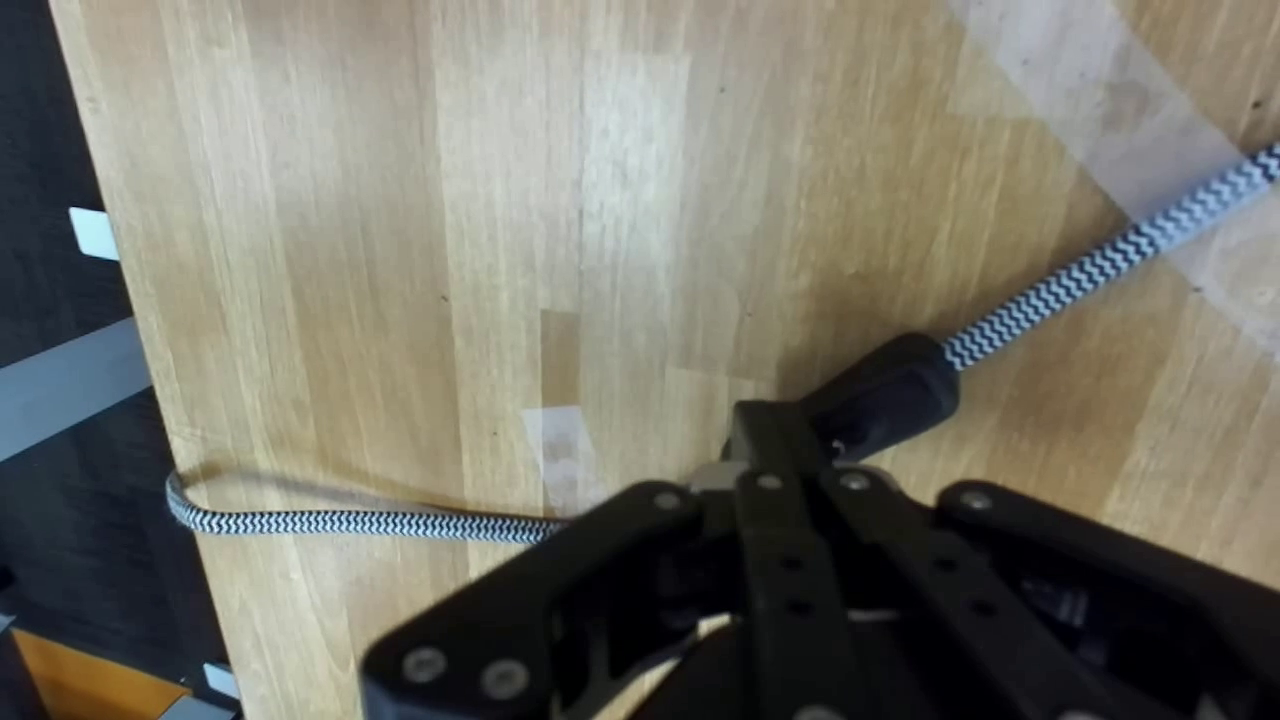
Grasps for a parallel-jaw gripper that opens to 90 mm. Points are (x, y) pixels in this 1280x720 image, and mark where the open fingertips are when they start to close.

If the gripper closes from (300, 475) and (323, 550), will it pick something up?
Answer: Yes

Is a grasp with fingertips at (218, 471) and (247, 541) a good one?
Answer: Yes

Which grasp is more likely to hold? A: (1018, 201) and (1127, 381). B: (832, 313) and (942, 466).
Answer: B

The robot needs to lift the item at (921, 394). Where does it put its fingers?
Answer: [[888, 319], [953, 432]]

